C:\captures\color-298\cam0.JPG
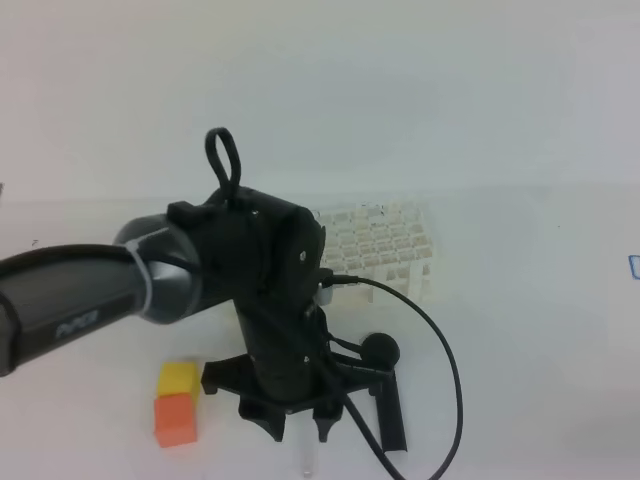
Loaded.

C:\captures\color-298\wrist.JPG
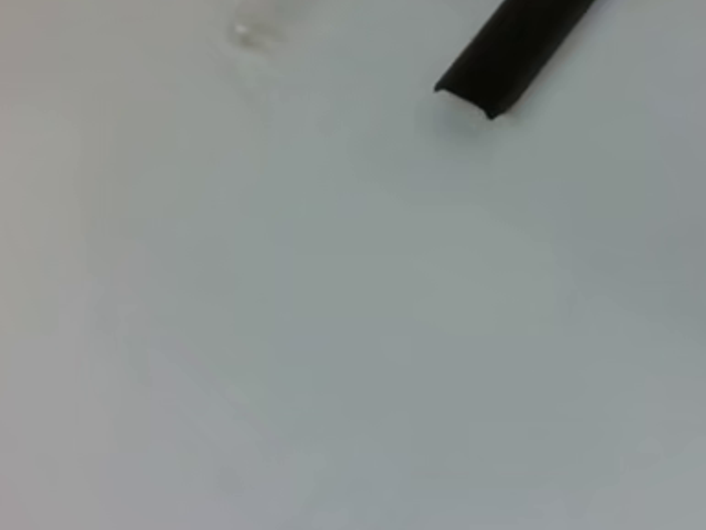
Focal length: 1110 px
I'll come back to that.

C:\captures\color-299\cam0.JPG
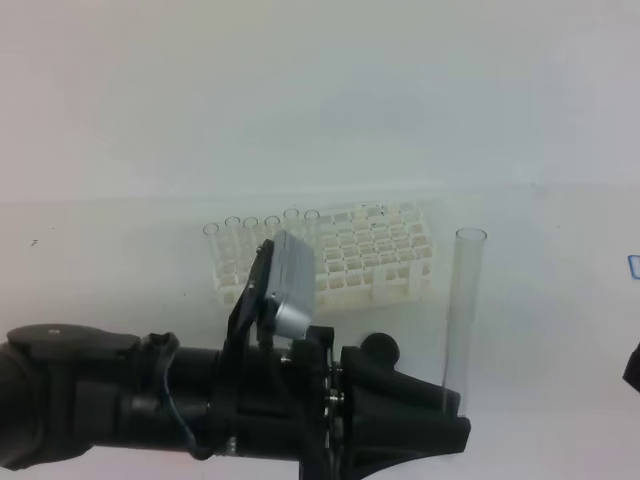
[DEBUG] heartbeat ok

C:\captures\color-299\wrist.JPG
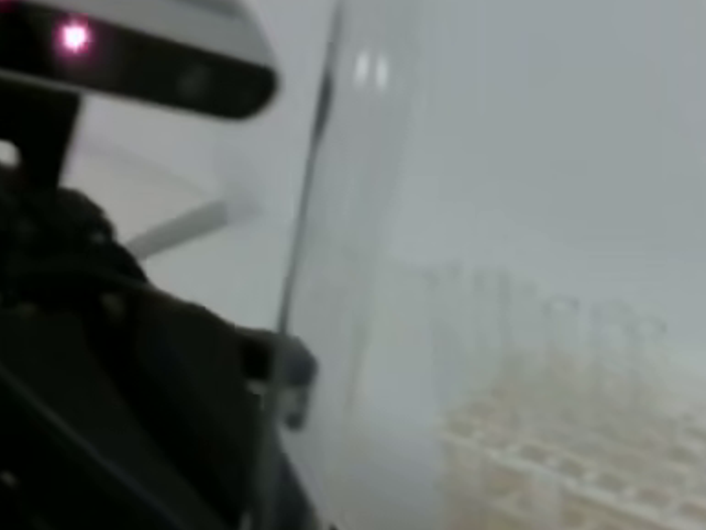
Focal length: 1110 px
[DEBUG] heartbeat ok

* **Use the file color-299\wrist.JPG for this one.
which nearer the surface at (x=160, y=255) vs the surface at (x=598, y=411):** the surface at (x=598, y=411)
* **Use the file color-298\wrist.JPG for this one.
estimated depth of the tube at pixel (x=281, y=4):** 0.402 meters
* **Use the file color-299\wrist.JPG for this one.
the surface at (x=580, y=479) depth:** 0.490 meters
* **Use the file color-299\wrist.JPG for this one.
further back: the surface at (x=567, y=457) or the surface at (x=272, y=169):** the surface at (x=272, y=169)
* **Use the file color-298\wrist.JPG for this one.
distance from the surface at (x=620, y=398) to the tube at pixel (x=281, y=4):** 0.183 meters
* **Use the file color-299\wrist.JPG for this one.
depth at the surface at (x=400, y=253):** 0.796 meters
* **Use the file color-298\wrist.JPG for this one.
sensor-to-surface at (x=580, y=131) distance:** 0.368 meters
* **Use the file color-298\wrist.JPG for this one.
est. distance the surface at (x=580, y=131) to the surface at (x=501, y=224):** 0.043 meters
